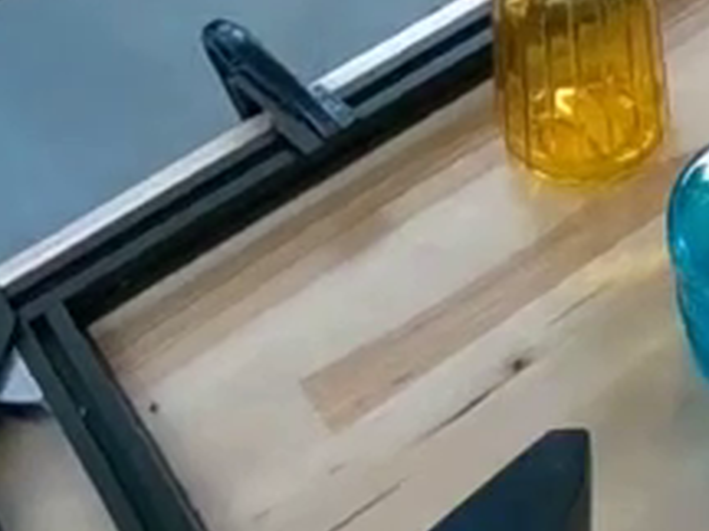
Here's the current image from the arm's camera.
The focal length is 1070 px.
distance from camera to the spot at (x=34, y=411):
39.6 centimeters
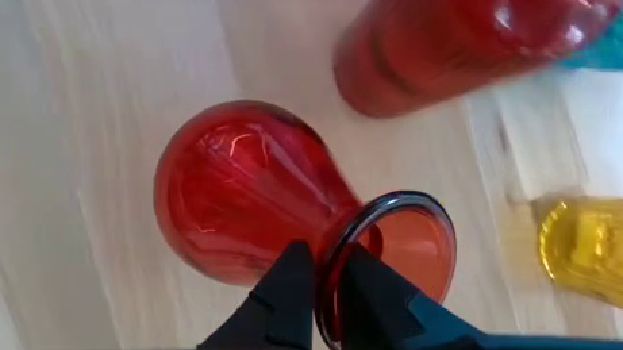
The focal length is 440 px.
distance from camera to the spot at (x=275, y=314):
6.6 centimeters
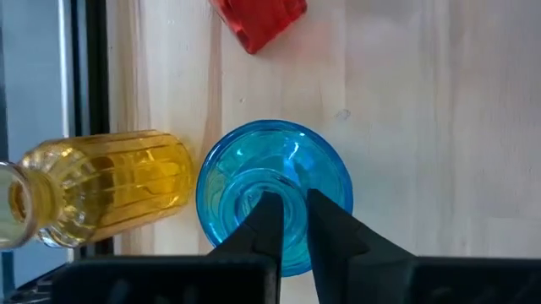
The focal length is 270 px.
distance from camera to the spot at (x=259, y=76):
19.0 centimeters
